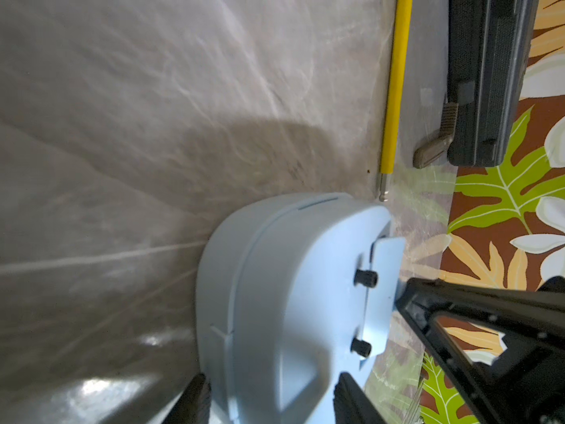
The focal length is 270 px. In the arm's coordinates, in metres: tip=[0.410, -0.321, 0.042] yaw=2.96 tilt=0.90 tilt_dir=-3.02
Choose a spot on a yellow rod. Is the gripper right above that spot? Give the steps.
Yellow rod: pixel (384, 167)
Going straight down, the gripper lands at: (272, 390)
Offset right in the picture: about 0.150 m
Offset up in the picture: about 0.072 m
Picture right, in the arm's axes = (cos(yaw), sin(yaw)) = (cos(2.96), sin(2.96)) = (-0.984, 0.181)
Picture up, in the arm's axes = (-sin(yaw), cos(yaw)) = (-0.181, -0.984)
Move = offset right * picture right + offset up * picture up = 0.150 * (-0.984, 0.181) + 0.072 * (-0.181, -0.984) = (-0.161, -0.044) m
Target = tip + move = (0.410, -0.321) + (-0.161, -0.044) = (0.249, -0.365) m
Distance to move = sqrt((-0.161)^2 + (-0.044)^2) = 0.167 m
Lined up (within 0.02 m)? 0.167 >= 0.02, so no
